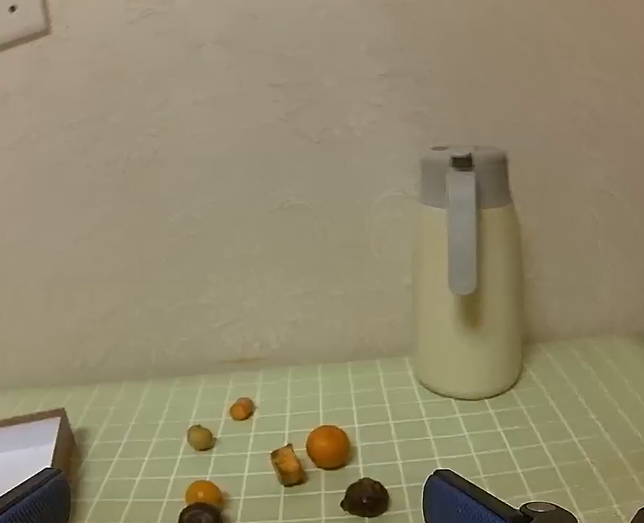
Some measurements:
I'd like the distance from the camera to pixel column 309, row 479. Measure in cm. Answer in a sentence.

Looking through the camera, pixel column 309, row 479 is about 48.0 cm away.

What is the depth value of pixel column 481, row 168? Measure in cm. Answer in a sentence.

The estimated depth of pixel column 481, row 168 from the camera is 51.7 cm.

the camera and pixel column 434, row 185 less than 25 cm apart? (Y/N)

N

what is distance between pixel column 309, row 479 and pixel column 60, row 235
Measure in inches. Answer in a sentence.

In the real scene, pixel column 309, row 479 and pixel column 60, row 235 are separated by 17.6 in, point to point.

